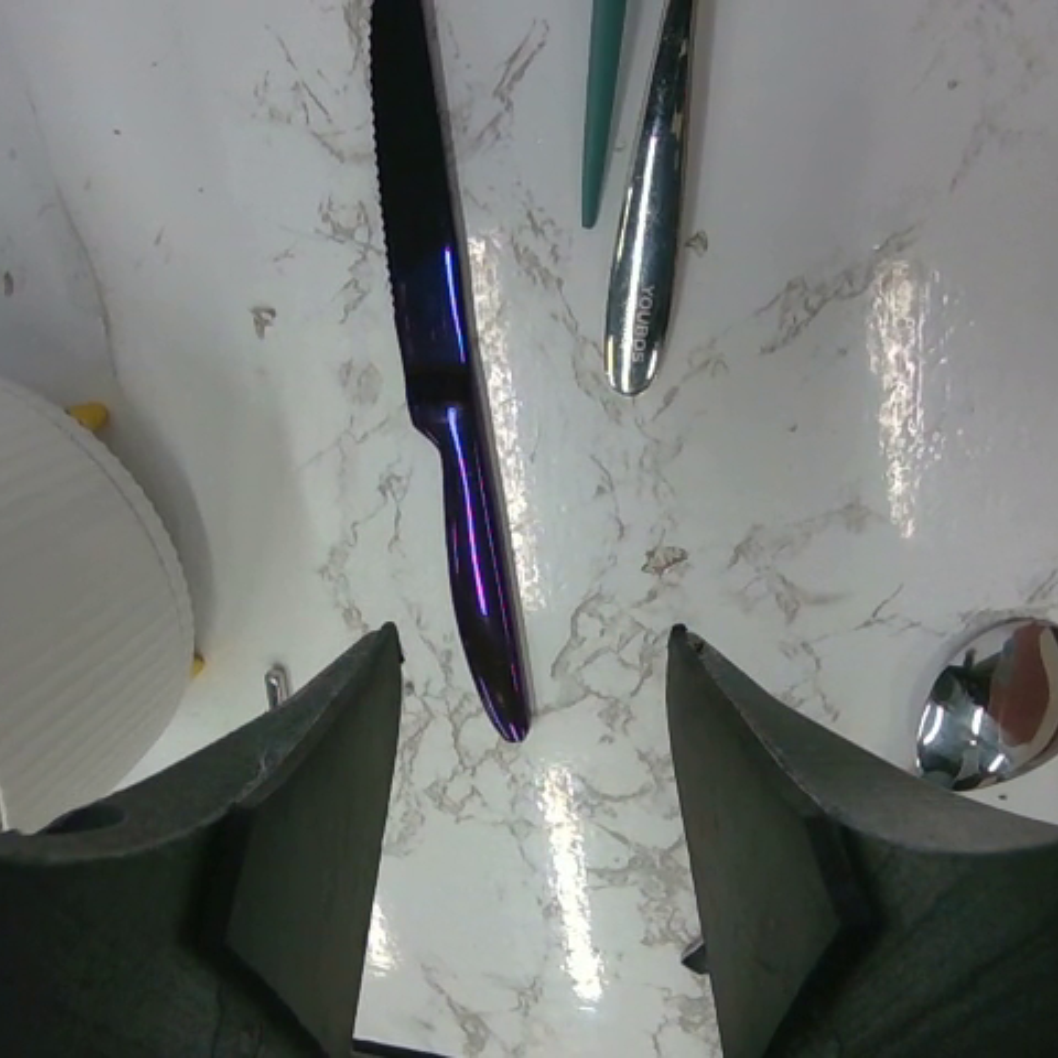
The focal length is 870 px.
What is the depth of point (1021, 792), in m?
0.234
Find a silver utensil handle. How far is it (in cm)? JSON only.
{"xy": [646, 247], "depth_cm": 19.9}
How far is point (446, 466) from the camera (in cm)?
23.5
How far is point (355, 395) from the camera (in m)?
0.238
